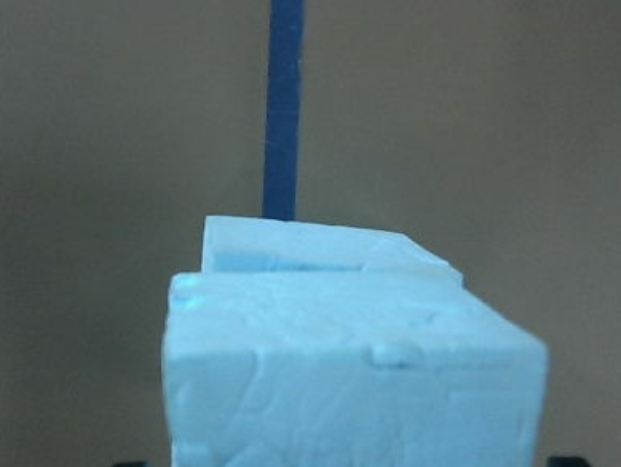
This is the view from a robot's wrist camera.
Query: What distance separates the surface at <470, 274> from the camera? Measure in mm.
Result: About 236 mm from the camera.
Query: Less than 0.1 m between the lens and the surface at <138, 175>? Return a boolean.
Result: False
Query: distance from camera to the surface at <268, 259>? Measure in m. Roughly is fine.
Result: The depth is 0.18 m.
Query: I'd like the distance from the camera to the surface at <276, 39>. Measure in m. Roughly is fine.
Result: 0.22 m or so.
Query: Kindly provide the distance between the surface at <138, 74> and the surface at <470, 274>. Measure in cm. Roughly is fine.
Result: About 12 cm, straight-line.
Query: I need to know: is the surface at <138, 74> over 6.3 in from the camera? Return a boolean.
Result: True
